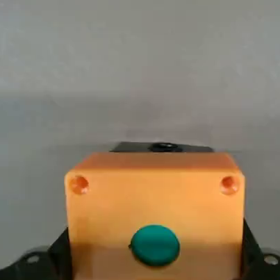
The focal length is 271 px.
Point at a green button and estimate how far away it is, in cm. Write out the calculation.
Pixel: (155, 245)
Opposite edges: (138, 229), (171, 262)
Apparent span = √((171 − 138)² + (262 − 229)²) = 47 px
Real span ≈ 2.1 cm
Depth = focal length × real span / apparent span = 271 × 2.1 / 47 = 12.1 cm
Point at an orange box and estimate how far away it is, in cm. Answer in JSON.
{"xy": [153, 216], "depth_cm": 11.6}
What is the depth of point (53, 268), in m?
0.10
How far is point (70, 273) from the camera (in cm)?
11.6
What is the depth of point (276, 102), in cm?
18.8
